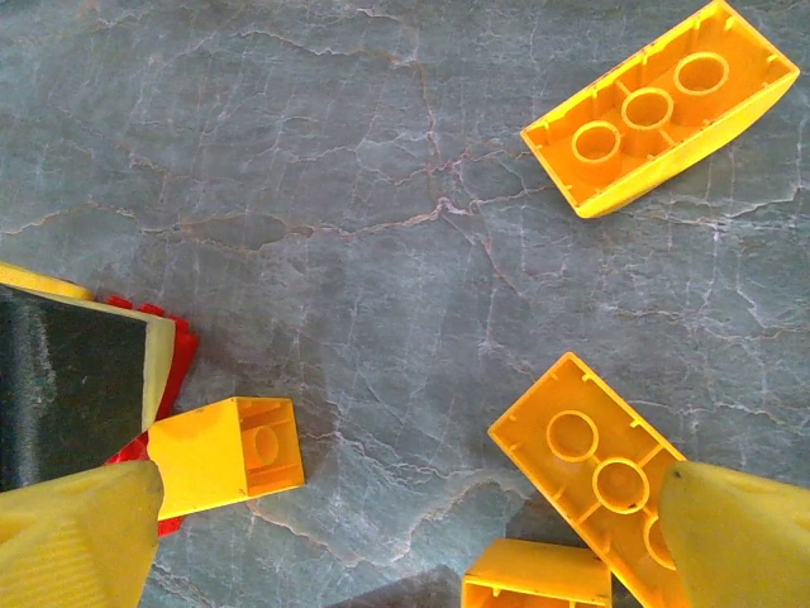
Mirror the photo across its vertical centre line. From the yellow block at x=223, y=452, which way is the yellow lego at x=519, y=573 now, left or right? left
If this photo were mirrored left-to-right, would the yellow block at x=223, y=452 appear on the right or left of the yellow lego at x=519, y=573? right
